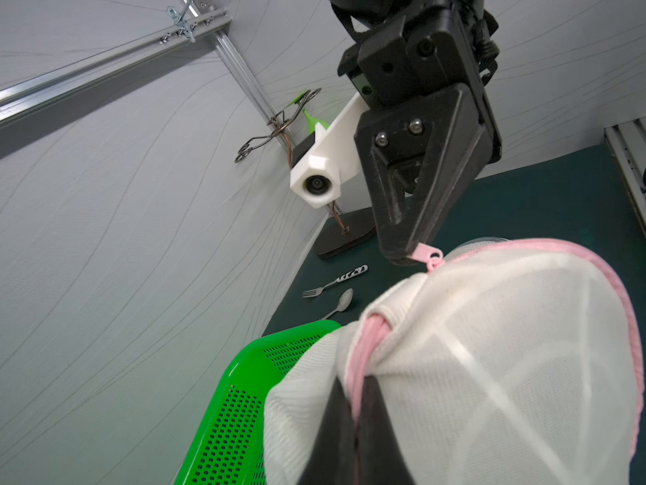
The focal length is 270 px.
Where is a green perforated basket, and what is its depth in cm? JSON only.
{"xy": [224, 459], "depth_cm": 42.2}
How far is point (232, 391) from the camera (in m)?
0.473
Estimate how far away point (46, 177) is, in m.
0.437
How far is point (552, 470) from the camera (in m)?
0.098
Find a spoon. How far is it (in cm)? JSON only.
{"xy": [346, 298], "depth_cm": 58.4}
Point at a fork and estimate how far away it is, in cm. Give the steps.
Position in the image: (314, 292)
Opposite edges: (302, 297), (368, 267)
Size in pixels = √((368 - 302)² + (297 - 267)²) = 72 px
True size ≈ 18.3 cm
Distance = focal length × true size / size in pixels = 270 × 18.3 / 72 = 68.6 cm
